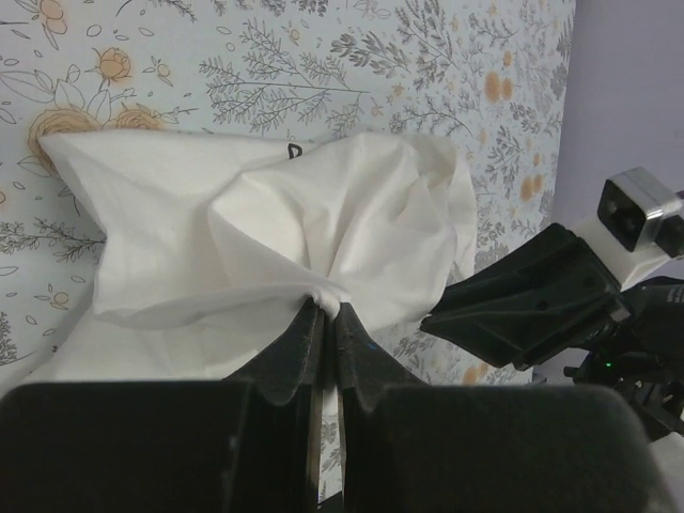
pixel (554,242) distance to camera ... 30 centimeters
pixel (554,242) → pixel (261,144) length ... 23 centimeters
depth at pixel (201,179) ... 28 centimeters
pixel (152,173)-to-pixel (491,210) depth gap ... 32 centimeters
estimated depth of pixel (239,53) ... 31 centimeters
